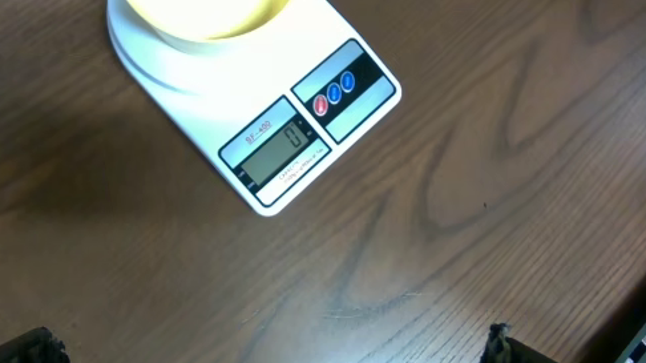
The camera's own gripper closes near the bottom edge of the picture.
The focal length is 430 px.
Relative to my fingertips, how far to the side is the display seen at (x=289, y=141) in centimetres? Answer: The left-right offset of the display seen at (x=289, y=141) with respect to the end effector is 1 centimeter right.
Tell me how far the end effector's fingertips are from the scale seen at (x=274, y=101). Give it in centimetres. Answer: The Euclidean distance from the gripper fingertips to the scale seen at (x=274, y=101) is 25 centimeters.
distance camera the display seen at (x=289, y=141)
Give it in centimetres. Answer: From where the picture was taken, the display seen at (x=289, y=141) is about 32 centimeters away.
